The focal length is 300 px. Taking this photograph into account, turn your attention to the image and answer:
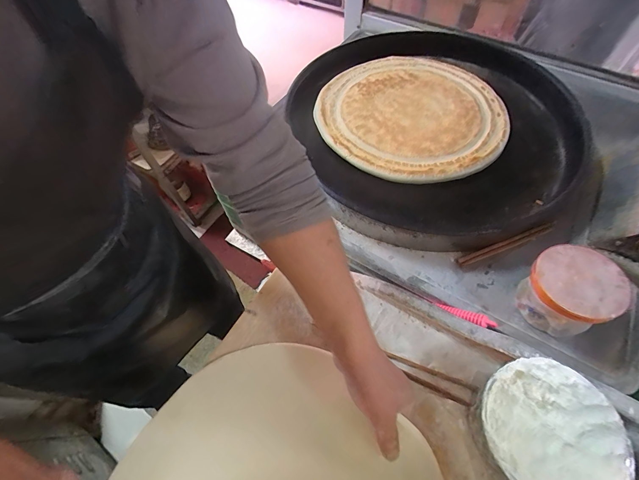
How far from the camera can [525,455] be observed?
311 mm

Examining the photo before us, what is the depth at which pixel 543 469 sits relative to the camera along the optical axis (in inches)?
11.83

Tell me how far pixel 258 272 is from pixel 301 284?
3.552 feet

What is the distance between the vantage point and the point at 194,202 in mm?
1454

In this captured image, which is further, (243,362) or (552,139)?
(552,139)

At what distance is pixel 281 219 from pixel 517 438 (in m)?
0.334

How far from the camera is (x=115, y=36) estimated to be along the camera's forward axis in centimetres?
18.4

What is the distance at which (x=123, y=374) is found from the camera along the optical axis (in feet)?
1.973

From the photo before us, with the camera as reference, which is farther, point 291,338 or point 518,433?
point 291,338

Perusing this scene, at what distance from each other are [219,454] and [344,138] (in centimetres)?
53.7

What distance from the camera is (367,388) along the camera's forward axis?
311mm

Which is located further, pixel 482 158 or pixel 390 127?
pixel 390 127

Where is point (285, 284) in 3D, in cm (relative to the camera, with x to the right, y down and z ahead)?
(-5.3, 7.1, 48.0)

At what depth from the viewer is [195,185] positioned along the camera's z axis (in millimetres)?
1457

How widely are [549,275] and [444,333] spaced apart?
14.8 centimetres

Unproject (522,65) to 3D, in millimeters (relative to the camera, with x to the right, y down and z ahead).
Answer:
(433, -372, 649)

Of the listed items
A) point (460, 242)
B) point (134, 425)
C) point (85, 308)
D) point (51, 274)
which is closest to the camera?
point (51, 274)

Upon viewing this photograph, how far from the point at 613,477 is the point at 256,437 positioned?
1.230 ft

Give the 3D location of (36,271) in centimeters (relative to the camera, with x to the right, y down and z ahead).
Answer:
(-26.1, 2.9, 28.1)

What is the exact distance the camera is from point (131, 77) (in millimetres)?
211

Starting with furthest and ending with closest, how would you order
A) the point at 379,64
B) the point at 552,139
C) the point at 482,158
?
the point at 379,64, the point at 552,139, the point at 482,158

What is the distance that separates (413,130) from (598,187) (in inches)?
12.70

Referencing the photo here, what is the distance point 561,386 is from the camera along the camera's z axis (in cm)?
31.7
